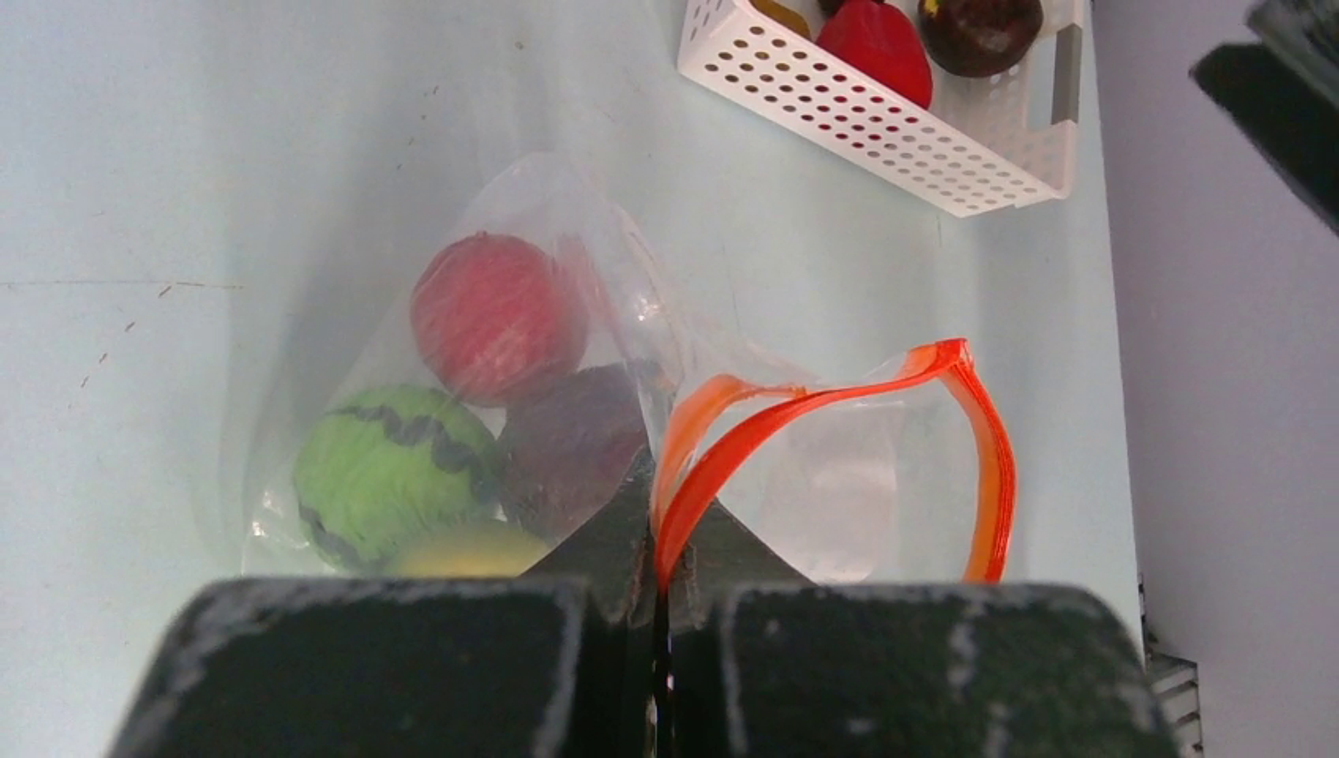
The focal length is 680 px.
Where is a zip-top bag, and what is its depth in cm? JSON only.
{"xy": [553, 198], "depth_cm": 37.4}
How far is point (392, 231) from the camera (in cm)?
33.3
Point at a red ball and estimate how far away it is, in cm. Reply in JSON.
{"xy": [495, 316], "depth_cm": 27.9}
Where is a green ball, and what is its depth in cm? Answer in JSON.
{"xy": [389, 474], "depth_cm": 25.3}
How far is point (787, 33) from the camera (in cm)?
35.5
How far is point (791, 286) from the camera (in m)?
0.45
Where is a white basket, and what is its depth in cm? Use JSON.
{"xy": [853, 111], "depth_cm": 41.5}
